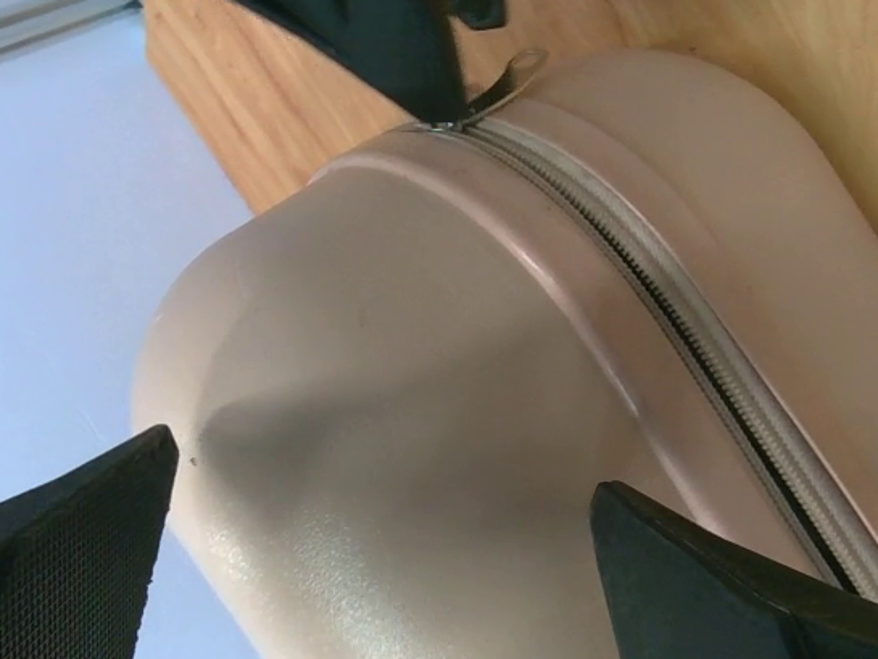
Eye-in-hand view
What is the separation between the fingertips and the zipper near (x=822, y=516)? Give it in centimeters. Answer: 10 centimeters.
